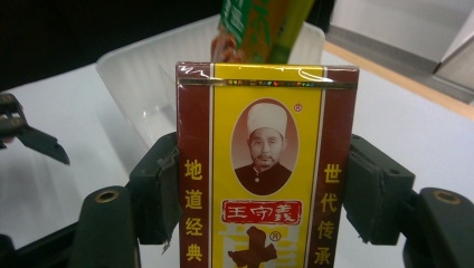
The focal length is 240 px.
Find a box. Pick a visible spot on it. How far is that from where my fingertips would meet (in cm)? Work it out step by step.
Where the fingertips would meet: pixel (255, 147), depth ≈ 11.2 cm
Box: pixel (265, 114), depth ≈ 8.0 cm
Ahead = object depth − fingertip depth = 8.0 − 11.2 = -3.2 cm
Right of the fingertips ≈ 0.1 cm
Down from the fingertips ≈ -1.3 cm
Straight-line distance = √(ahead² + right² + down²) = √((-3.2)² + 0.1² + (-1.3)²) = 3.5 cm
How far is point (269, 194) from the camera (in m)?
0.084
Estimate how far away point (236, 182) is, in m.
0.084
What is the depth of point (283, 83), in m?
0.078
